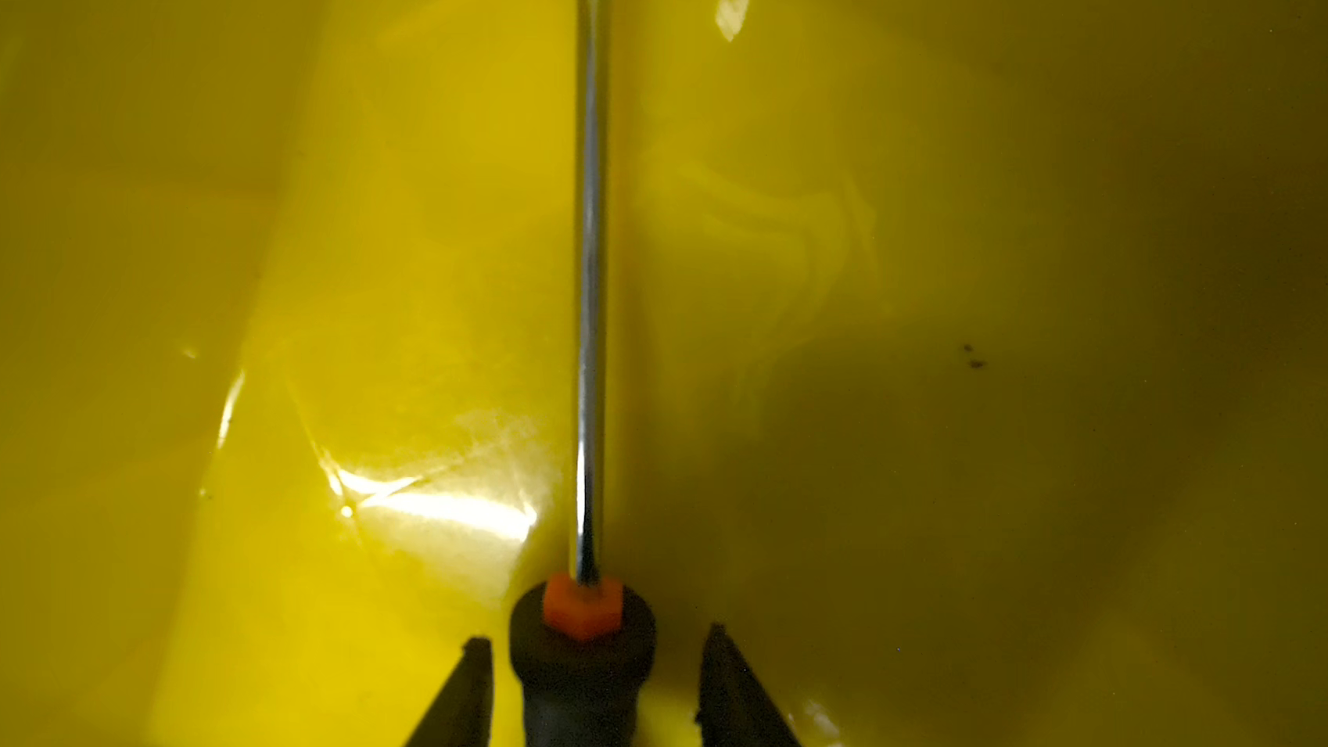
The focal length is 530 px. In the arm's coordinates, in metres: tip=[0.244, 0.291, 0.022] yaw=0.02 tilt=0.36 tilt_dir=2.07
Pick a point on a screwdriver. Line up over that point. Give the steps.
Screwdriver: at (582, 624)
Where the gripper would land: (599, 670)
Gap right in the image ≈ -0.001 m
Gap up in the image ≈ 0.012 m
Image right, in the arm's axes = (cos(yaw), sin(yaw)) = (cos(0.02), sin(0.02)) = (1.000, 0.020)
Image up, in the arm's axes = (-sin(yaw), cos(yaw)) = (-0.020, 1.000)
Move = gap right · image right + gap up · image up = -0.001 · (1.000, 0.020) + 0.012 · (-0.020, 1.000) = (-0.001, 0.012) m
Goal = tip + move = (0.244, 0.291) + (-0.001, 0.012) = (0.243, 0.303) m
Length of the move = √((-0.001)² + 0.012²) = 0.012 m
Lined up before moving (within 0.02 m)? 0.012 < 0.02, so yes
